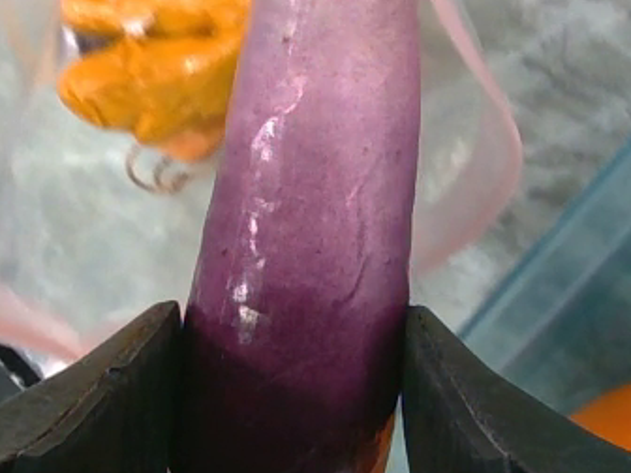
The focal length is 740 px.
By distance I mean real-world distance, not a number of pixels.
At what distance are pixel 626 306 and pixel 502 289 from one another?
3.7cm

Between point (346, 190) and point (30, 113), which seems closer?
point (346, 190)

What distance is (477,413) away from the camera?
0.09 m

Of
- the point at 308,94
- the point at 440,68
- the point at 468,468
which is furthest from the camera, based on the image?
the point at 440,68

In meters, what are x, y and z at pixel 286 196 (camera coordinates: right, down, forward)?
(-0.005, -0.007, 0.122)

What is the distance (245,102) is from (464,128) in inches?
4.82

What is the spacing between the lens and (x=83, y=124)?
30.9 centimetres

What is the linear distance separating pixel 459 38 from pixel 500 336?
0.10 metres

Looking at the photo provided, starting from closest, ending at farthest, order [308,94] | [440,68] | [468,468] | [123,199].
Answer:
[468,468] < [308,94] < [440,68] < [123,199]

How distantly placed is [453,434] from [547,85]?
157 millimetres

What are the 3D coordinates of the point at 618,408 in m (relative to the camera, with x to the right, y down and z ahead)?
(0.078, 0.044, 0.190)

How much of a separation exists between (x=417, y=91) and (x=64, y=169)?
0.747 ft

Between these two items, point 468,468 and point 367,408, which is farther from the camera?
point 367,408

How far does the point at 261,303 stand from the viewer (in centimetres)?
12.4

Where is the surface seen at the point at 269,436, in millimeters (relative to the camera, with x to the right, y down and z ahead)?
(-8, 34, 126)

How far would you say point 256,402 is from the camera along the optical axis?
0.13 m

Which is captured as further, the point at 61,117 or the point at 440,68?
the point at 61,117

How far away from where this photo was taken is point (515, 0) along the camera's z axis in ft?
0.71

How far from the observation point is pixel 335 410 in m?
0.13

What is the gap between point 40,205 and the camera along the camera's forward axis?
0.33m

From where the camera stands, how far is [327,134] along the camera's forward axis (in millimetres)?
121

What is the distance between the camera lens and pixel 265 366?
12.5cm

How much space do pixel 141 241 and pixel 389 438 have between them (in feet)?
0.62
